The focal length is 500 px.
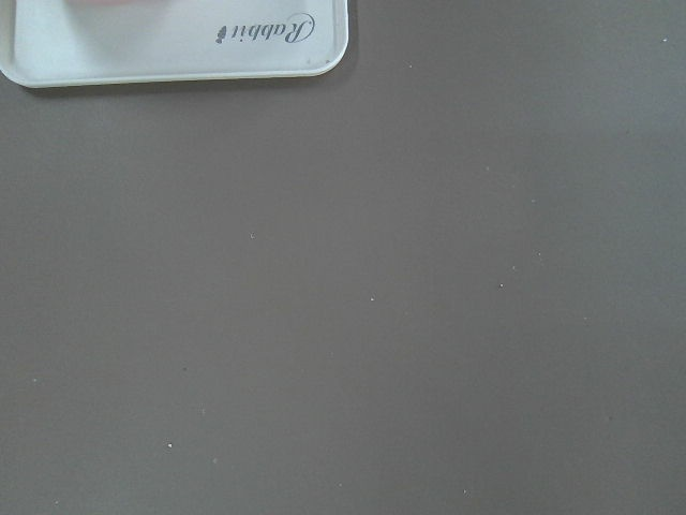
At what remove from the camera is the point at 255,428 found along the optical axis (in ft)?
1.339

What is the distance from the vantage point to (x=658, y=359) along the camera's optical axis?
0.413 m

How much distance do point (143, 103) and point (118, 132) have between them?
3.3 centimetres

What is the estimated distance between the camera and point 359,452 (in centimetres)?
40.6

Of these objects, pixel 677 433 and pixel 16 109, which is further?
pixel 16 109

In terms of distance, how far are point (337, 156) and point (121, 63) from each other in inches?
8.17

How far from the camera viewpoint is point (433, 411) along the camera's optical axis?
16.10 inches

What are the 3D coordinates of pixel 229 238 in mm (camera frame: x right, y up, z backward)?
(-97, 19, -426)

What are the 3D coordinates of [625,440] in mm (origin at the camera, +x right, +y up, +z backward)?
(230, -147, -406)

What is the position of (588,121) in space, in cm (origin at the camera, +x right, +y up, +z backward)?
(21.5, 12.1, -43.6)

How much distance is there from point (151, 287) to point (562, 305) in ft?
1.135

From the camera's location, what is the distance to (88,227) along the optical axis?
428mm

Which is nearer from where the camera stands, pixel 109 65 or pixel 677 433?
pixel 677 433

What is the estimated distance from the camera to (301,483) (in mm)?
403

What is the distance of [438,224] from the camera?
1.399ft

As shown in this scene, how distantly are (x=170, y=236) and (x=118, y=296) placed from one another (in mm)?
67

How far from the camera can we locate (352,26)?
447 millimetres

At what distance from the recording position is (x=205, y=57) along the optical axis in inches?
17.32

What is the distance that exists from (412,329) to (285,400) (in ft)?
0.393
